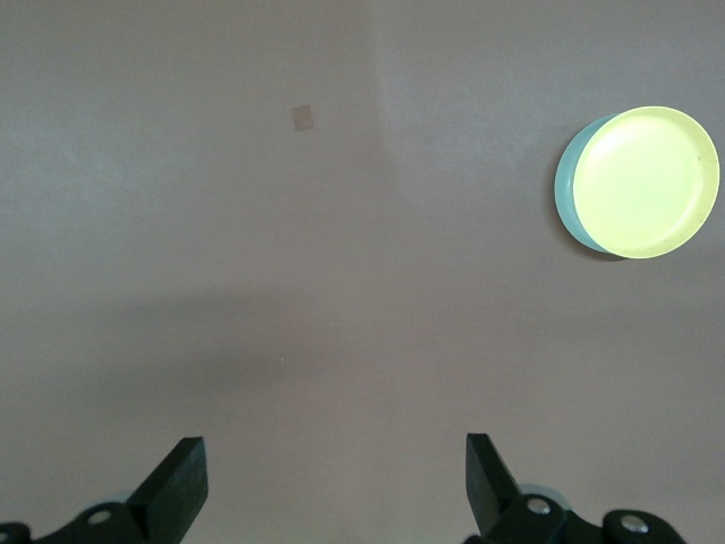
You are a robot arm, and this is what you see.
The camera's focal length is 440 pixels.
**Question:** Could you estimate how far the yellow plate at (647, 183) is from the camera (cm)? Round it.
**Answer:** approx. 55 cm

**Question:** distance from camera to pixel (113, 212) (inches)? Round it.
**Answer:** approx. 22 in

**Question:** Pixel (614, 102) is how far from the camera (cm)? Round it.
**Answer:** approx. 55 cm

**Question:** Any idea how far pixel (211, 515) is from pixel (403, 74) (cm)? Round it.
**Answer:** approx. 66 cm

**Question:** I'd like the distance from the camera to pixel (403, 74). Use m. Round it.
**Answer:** approx. 0.54 m

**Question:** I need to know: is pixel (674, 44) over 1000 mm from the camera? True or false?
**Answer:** false

